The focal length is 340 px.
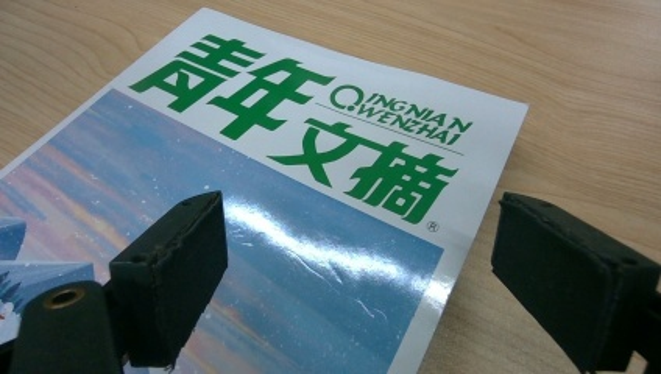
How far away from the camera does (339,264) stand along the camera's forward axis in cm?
11.5

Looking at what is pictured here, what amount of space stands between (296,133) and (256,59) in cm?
5.5

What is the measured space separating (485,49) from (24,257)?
0.774 feet

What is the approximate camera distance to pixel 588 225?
0.240 ft

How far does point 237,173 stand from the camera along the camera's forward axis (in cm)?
13.8

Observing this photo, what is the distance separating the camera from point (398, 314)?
0.346 ft

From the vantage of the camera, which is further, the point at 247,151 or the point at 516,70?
the point at 516,70

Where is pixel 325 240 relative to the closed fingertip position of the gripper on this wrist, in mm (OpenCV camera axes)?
(-11, 13, 8)

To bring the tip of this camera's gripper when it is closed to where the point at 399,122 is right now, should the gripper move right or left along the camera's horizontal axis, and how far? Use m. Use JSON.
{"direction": "right", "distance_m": 0.021}

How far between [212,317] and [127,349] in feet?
0.158

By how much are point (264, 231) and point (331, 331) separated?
4.2cm

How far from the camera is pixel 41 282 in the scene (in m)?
0.108

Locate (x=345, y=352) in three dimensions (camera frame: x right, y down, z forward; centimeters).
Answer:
(0.5, 5.0, 10.1)

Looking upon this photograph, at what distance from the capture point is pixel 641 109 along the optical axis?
0.526ft

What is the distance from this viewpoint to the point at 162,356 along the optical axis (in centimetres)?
6.5

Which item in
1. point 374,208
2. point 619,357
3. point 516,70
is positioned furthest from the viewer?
point 516,70

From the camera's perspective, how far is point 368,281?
0.365 ft

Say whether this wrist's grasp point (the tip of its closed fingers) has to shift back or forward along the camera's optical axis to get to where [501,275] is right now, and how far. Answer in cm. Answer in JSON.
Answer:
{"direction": "back", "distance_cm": 2.1}

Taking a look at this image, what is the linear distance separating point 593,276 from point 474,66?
0.485 ft

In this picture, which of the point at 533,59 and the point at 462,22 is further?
the point at 462,22

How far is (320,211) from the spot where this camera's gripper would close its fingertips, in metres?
0.019

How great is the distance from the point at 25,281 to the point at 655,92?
27.5 centimetres

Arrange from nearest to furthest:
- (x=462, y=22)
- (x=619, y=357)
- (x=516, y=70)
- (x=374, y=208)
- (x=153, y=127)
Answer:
(x=619, y=357) → (x=374, y=208) → (x=153, y=127) → (x=516, y=70) → (x=462, y=22)

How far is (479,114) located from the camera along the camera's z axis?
0.140m

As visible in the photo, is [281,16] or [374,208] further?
[281,16]

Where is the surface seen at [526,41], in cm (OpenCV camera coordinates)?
(11.1, -8.2, 19.0)

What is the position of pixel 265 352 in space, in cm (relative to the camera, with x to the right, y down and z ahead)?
(-2.0, 5.1, 10.4)
